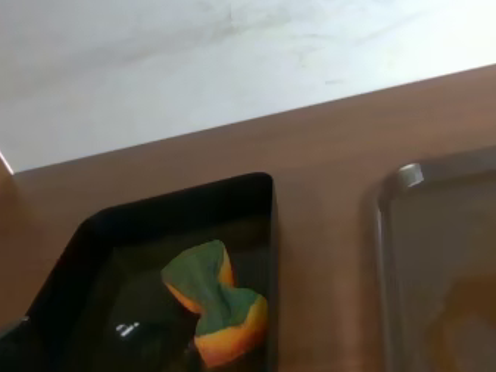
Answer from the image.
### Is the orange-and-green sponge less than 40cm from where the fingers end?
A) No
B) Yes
B)

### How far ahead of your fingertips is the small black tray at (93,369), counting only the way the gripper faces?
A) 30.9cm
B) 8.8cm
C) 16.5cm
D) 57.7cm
C)

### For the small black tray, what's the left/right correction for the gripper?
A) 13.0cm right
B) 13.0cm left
B)

